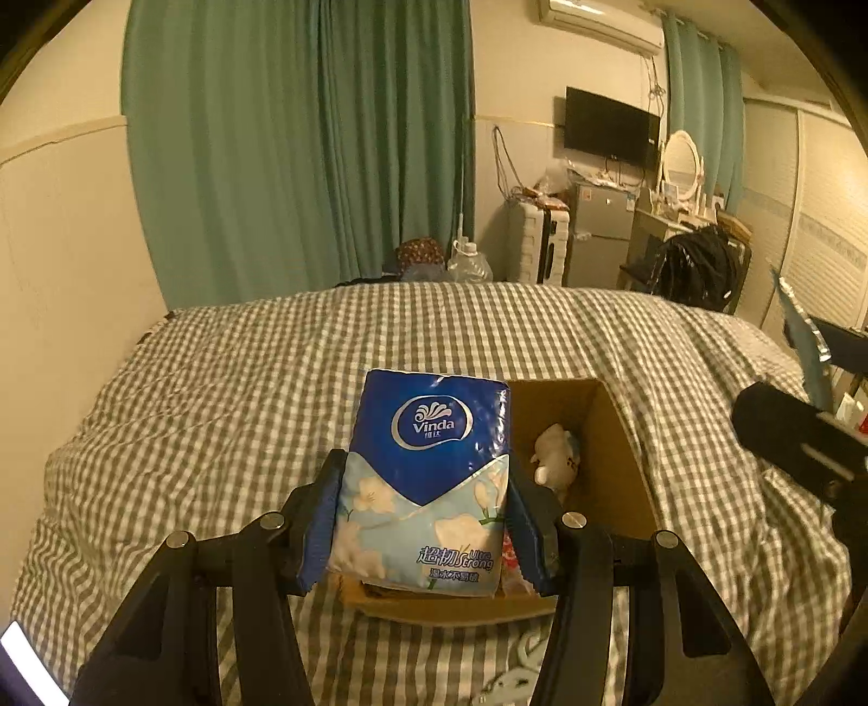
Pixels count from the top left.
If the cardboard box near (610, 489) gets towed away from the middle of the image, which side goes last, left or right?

Left

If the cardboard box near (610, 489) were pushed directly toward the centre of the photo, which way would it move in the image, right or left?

Left

